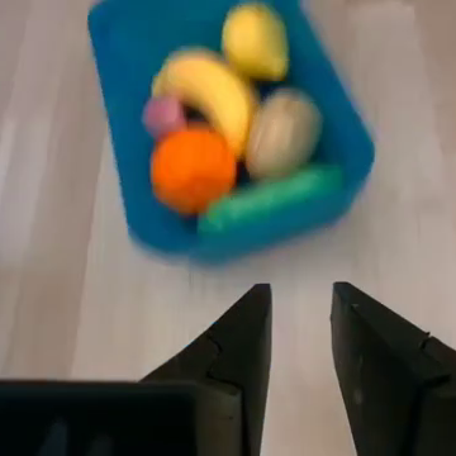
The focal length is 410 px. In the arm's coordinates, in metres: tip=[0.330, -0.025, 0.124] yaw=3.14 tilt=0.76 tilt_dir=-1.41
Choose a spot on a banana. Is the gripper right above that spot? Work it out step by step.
Banana: pixel (205, 88)
Spot straight below the gripper: (310, 356)
Error right in the picture ≈ -0.054 m
Error up in the picture ≈ 0.159 m
Picture right, in the arm's axes = (cos(yaw), sin(yaw)) = (cos(3.14), sin(3.14)) = (-1.000, 0.002)
Picture up, in the arm's axes = (-sin(yaw), cos(yaw)) = (-0.002, -1.000)
Move = error right * picture right + error up * picture up = -0.054 * (-1.000, 0.002) + 0.159 * (-0.002, -1.000) = (0.054, -0.159) m
Goal = tip + move = (0.330, -0.025) + (0.054, -0.159) = (0.384, -0.184) m
Distance to move = sqrt(0.054^2 + (-0.159)^2) = 0.168 m
Lined up (within 0.02 m)? 0.168 >= 0.02, so no
